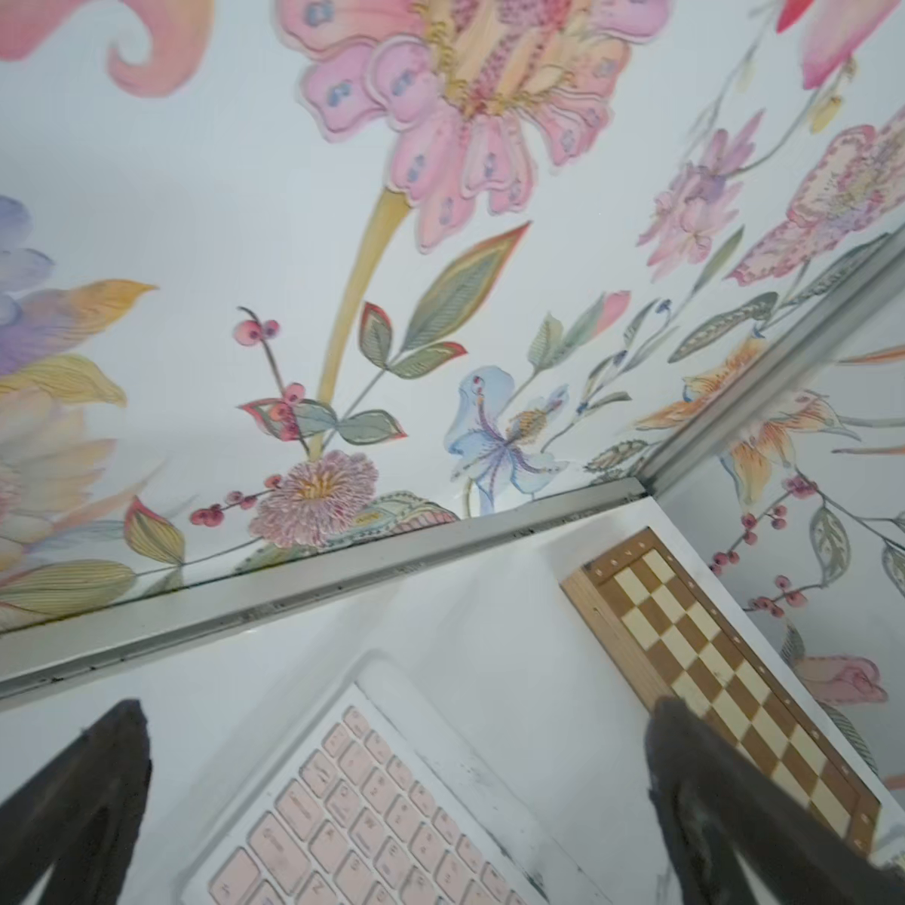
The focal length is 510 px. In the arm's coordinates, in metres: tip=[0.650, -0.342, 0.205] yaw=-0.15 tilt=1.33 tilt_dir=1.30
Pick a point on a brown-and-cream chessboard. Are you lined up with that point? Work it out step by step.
Brown-and-cream chessboard: pixel (703, 649)
Going straight down, the gripper lands at: (211, 897)
Gap right in the image ≈ 0.334 m
Gap up in the image ≈ 0.156 m
Image right, in the arm's axes = (cos(yaw), sin(yaw)) = (cos(-0.15), sin(-0.15)) = (0.989, -0.149)
Image up, in the arm's axes = (-sin(yaw), cos(yaw)) = (0.149, 0.989)
Move = gap right · image right + gap up · image up = 0.334 · (0.989, -0.149) + 0.156 · (0.149, 0.989) = (0.354, 0.105) m
Target = tip + move = (0.650, -0.342) + (0.354, 0.105) = (1.004, -0.237) m
Length of the move = √(0.354² + 0.105²) = 0.369 m
Lined up (within 0.02 m)? 0.369 ≥ 0.02, so no
